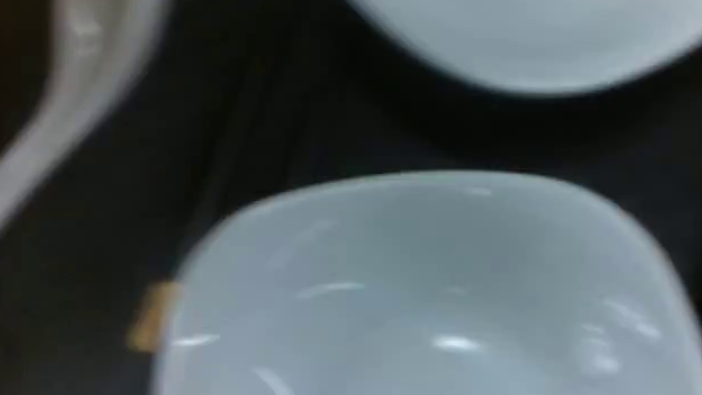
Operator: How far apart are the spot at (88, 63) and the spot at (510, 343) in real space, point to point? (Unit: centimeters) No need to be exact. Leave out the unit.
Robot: 14
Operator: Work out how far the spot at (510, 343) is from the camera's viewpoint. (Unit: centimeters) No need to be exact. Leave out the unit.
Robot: 27
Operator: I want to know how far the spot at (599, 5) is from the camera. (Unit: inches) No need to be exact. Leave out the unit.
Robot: 12
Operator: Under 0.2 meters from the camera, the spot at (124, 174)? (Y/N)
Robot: N
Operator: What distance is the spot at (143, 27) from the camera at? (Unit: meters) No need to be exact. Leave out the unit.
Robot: 0.29
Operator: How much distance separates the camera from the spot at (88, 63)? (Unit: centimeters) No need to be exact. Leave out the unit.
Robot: 29
